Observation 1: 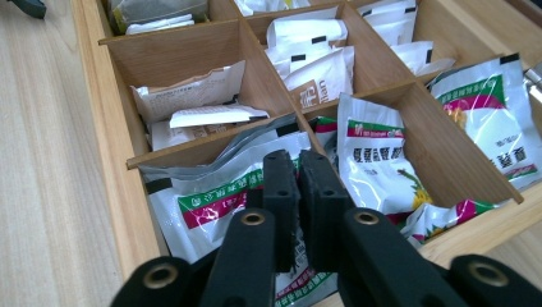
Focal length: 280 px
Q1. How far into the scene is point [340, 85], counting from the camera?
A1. Roughly 0.170 m from the viewpoint.

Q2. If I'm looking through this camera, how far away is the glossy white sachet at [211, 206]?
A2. I'd say 0.106 m.

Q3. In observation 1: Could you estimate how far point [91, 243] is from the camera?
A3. About 0.155 m from the camera.

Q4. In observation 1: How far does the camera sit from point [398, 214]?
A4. It's 0.117 m away.

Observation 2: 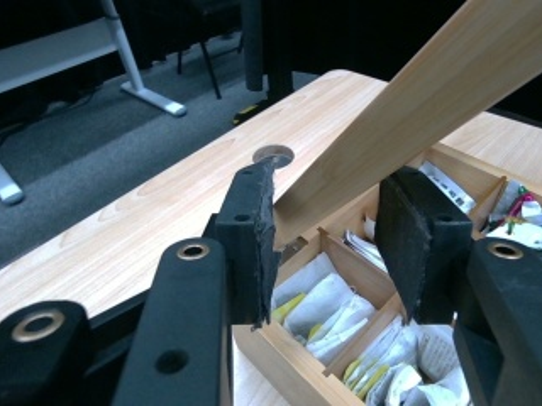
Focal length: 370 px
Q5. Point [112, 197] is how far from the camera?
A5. Depth: 1.445 m.

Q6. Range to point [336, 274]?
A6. Roughly 0.253 m from the viewpoint.

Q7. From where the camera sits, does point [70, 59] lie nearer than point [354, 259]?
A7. no

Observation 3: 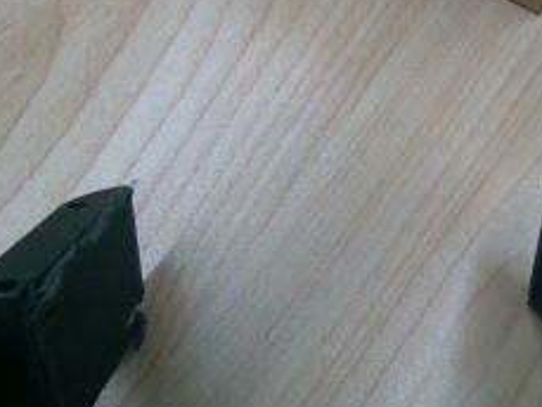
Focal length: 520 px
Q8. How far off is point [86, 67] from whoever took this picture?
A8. The depth is 0.130 m.

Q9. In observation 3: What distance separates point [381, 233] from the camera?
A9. 0.106 m from the camera.

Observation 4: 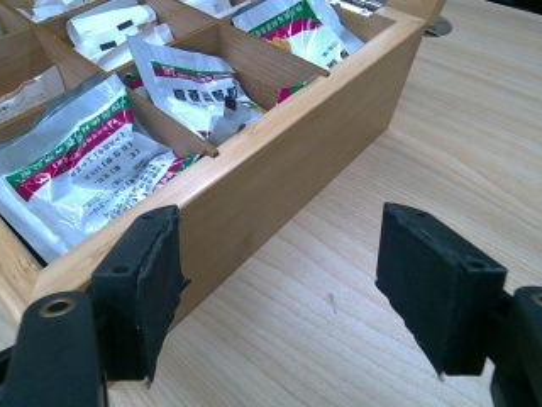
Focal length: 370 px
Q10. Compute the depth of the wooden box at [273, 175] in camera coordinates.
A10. About 0.160 m from the camera.

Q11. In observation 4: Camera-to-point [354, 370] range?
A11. Its depth is about 0.161 m.

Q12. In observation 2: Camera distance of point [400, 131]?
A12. Roughly 0.073 m from the viewpoint.

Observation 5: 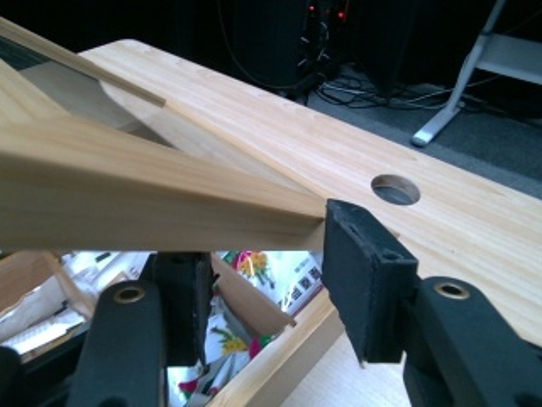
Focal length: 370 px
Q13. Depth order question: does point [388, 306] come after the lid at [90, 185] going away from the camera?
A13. yes

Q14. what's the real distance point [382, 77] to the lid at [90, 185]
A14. Straight line: 1.895 m.

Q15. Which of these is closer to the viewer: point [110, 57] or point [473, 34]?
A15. That's point [110, 57].

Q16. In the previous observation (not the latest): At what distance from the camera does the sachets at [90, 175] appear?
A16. Its depth is about 0.142 m.

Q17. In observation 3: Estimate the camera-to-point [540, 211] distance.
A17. Roughly 0.106 m from the viewpoint.

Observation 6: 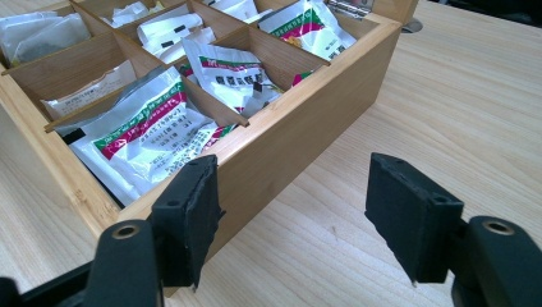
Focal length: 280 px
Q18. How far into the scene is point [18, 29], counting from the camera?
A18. It's roughly 0.197 m from the lens.

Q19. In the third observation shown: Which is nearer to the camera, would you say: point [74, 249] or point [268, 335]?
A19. Pretty sure it's point [74, 249].

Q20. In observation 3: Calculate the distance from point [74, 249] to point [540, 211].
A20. Estimated: 0.091 m.

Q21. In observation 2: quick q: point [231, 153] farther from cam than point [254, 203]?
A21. yes

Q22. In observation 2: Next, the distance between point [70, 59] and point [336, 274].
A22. They're about 1.929 m apart.

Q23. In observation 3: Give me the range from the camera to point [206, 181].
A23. 0.113 m.

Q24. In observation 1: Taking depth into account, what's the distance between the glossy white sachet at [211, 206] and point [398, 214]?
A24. 0.078 m or so.

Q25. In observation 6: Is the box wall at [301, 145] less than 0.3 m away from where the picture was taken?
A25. yes

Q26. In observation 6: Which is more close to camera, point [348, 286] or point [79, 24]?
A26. The closer one is point [348, 286].

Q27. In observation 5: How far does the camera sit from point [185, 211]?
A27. 0.063 m, roughly.

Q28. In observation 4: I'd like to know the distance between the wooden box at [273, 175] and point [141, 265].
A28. About 0.098 m.

